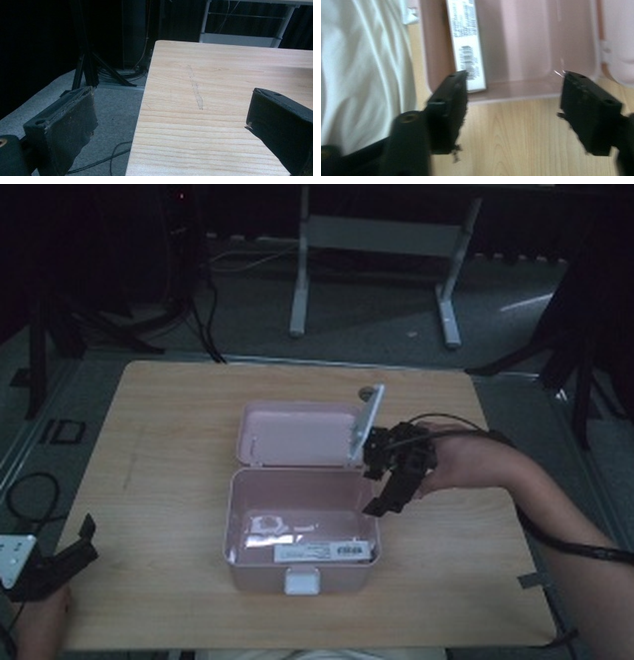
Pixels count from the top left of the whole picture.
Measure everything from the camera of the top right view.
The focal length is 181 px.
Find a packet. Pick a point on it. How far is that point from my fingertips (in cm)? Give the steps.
Where the fingertips would meet: at (511, 86), depth ≈ 11.2 cm
Packet: at (464, 30), depth ≈ 19.7 cm
Forward = object depth − fingertip depth = 19.7 − 11.2 = 8.5 cm
Right of the fingertips ≈ -4.4 cm
Down from the fingertips ≈ -5.7 cm
Distance = √(forward² + right² + down²) = √(8.5² + (-4.4)² + (-5.7)²) = 11.1 cm
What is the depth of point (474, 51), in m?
0.20
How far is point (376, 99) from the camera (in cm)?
27.9
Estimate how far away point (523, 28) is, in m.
0.28
